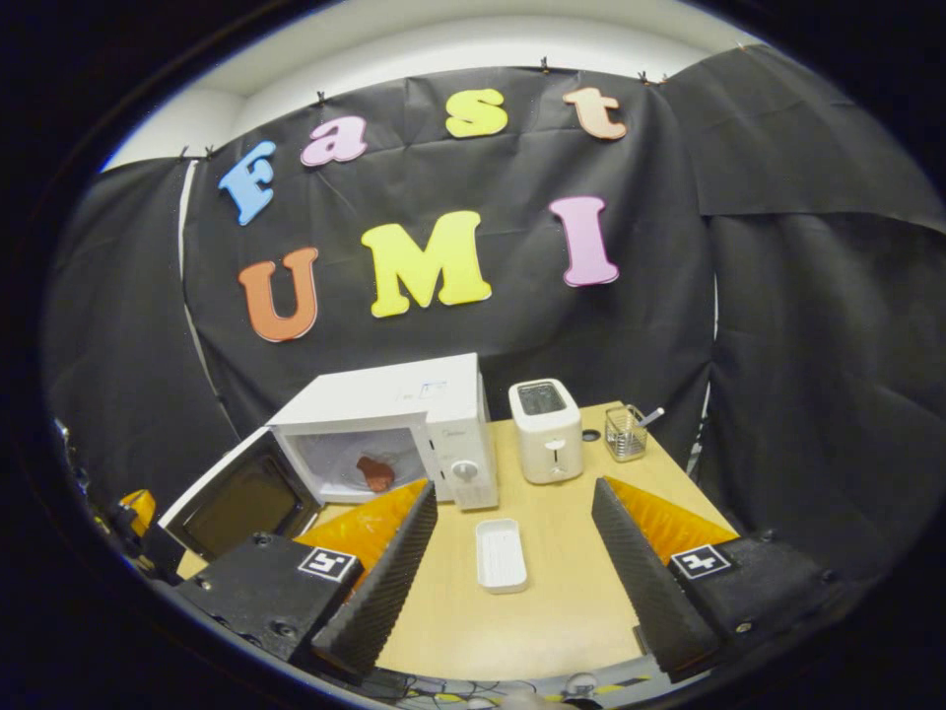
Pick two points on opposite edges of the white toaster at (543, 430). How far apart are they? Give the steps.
Actual size ≈ 11.3 cm
Opposite edges: (520, 435), (581, 423)
Apparent size = sqrt((581 - 520)^2 + (435 - 423)^2) = 62 px
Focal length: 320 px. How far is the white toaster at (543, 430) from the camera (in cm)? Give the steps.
Depth = focal length * actual size / apparent size = 320 * 11.3 / 62 = 58.3 cm
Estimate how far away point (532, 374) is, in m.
0.96
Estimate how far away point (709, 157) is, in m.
0.63
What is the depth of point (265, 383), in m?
0.88
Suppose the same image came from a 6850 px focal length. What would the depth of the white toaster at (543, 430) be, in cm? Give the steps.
Depth = focal length * actual size / apparent size = 6850 * 11.3 / 62 = 1248.5 cm
